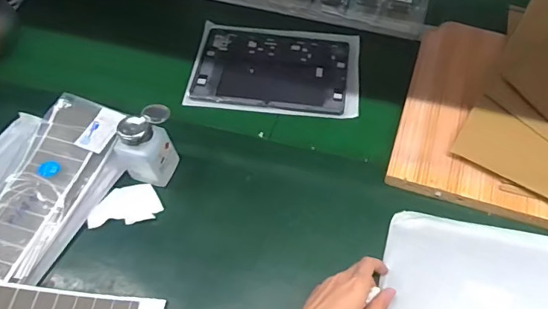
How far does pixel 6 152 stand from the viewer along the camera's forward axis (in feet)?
2.225

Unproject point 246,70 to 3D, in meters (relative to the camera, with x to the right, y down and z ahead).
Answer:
(-0.044, -0.145, 0.763)

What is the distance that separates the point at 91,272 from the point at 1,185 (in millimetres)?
174

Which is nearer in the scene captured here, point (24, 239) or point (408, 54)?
point (24, 239)

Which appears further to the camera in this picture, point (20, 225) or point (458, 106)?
point (458, 106)

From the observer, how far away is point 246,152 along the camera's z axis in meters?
0.660

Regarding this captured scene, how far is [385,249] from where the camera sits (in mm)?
560

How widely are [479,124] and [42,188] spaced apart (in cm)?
62.9

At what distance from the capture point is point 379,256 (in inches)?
21.85

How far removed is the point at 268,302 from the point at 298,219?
0.377ft

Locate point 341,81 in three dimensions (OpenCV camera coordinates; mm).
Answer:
(120, -125, 737)

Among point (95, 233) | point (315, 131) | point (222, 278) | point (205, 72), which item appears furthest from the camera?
point (205, 72)

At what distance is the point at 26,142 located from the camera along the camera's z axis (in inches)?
26.52

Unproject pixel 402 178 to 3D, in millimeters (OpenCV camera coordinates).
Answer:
(184, 34, 592)

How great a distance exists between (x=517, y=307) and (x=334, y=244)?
24.3 cm

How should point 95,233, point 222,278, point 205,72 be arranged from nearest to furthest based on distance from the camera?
point 222,278
point 95,233
point 205,72

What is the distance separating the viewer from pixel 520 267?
0.520 metres

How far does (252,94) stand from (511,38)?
470mm

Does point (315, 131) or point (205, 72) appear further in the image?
point (205, 72)

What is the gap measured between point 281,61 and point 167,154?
0.278 meters

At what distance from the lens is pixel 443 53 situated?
718mm

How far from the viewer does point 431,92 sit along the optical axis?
2.209ft

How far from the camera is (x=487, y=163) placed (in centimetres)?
59.3
